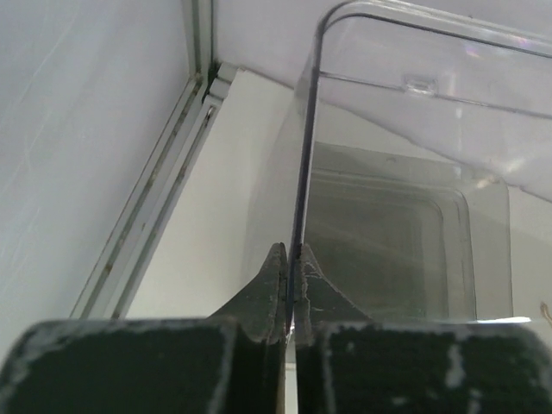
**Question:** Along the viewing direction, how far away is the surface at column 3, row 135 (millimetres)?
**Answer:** 234 mm

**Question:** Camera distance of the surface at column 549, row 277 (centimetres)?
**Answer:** 52.3 cm

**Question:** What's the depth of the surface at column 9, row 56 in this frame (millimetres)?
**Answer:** 215 mm

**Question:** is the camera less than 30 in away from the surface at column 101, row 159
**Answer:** yes

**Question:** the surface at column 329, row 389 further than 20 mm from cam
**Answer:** yes

